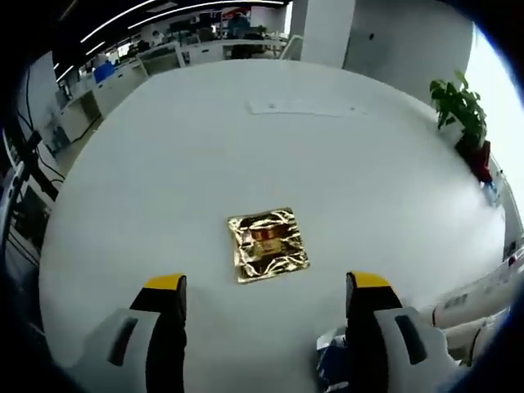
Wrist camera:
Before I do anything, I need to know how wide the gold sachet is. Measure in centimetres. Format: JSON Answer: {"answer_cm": 6.2}
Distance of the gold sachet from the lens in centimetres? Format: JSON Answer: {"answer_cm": 14.8}
